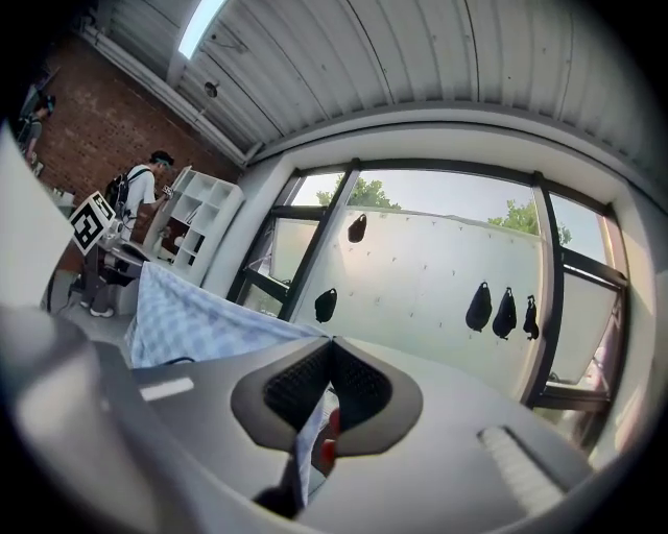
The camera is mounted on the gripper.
| the point at (228,226) z distance from camera | 5 feet |
| the point at (406,247) z distance from camera | 3 feet |
| the point at (283,256) z distance from camera | 5 feet |
